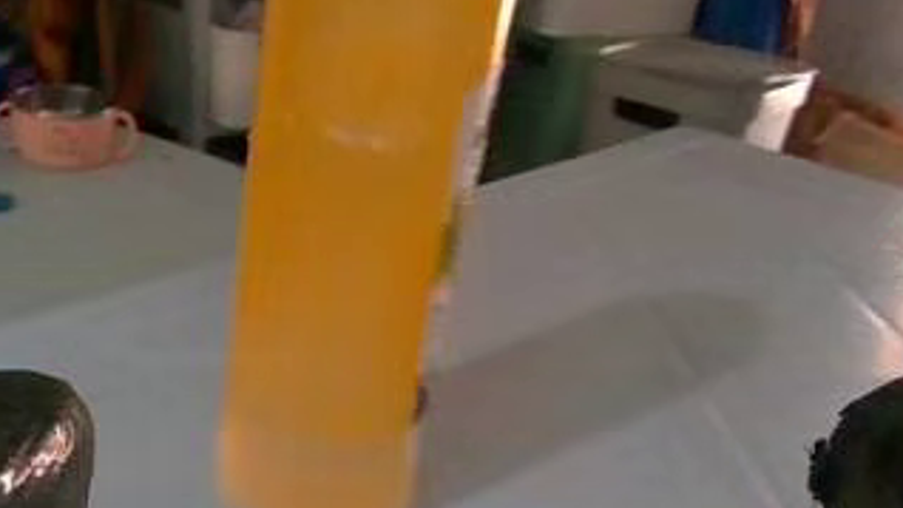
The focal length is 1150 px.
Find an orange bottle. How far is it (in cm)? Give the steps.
Position in the image: (356, 163)
Edge pixels: (255, 94), (482, 142)
Apparent size = √((482 - 255)² + (142 - 94)²) = 232 px
True size ≈ 5.1 cm
Distance from the camera = focal length · true size / apparent size = 1150 · 5.1 / 232 = 25.3 cm
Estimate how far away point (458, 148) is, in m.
0.250
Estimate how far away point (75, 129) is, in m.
1.237
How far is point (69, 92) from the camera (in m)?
1.291
